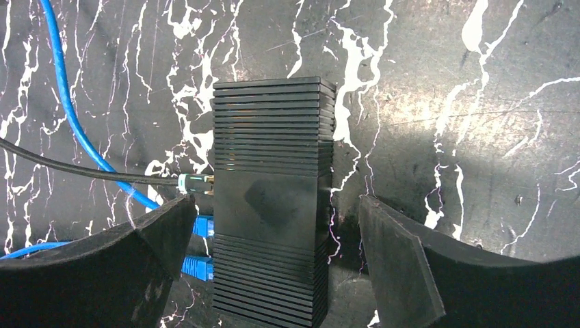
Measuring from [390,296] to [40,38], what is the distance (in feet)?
1.178

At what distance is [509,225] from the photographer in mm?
142

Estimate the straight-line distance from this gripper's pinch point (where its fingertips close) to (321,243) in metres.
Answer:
0.038

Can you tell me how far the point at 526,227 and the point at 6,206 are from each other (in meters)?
0.458

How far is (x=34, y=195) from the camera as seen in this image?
29.7cm

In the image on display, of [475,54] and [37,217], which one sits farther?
[37,217]

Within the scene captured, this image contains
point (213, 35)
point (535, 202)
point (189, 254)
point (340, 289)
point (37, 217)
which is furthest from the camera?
point (37, 217)

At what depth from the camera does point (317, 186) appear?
151mm

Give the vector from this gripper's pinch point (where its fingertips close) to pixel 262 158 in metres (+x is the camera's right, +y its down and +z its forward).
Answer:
(-0.007, -0.022, 0.012)

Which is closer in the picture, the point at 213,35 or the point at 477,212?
the point at 477,212

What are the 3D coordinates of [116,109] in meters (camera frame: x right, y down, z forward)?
(-0.143, -0.047, 0.242)

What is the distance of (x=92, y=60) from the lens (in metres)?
0.249

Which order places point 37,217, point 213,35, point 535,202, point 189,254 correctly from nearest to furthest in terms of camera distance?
point 535,202, point 213,35, point 189,254, point 37,217

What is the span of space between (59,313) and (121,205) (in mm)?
208

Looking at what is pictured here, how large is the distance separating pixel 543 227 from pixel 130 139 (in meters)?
0.271

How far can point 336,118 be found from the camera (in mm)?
171

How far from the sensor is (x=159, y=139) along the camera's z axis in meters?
0.226

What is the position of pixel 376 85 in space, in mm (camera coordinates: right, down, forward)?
(47, -45, 161)

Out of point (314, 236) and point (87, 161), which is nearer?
point (314, 236)

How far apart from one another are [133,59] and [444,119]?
0.225m

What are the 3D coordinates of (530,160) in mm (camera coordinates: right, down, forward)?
(112, -3, 137)

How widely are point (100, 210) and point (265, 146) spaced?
188 mm

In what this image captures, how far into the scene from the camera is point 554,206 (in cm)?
13.5

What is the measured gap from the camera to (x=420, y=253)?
0.263 ft

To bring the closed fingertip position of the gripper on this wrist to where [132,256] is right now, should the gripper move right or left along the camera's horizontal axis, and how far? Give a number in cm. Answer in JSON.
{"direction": "left", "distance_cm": 4.0}

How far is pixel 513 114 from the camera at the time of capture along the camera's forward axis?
0.452 feet

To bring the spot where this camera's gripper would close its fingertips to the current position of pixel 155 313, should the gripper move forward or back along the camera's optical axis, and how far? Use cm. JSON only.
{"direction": "back", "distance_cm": 4.4}
